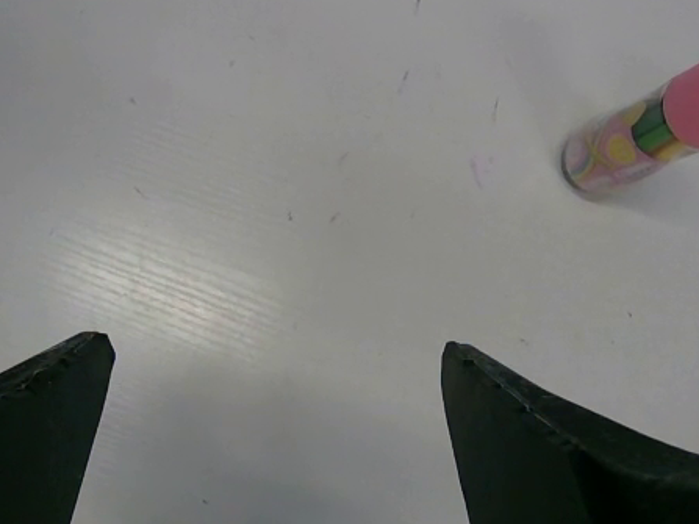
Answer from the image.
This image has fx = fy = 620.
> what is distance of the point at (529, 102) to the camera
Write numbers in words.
Seventeen inches
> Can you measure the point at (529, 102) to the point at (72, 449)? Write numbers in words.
Fifteen inches
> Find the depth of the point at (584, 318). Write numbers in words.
Sixteen inches
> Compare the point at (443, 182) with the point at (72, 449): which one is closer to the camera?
The point at (72, 449)
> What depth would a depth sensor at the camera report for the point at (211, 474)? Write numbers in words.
Thirteen inches
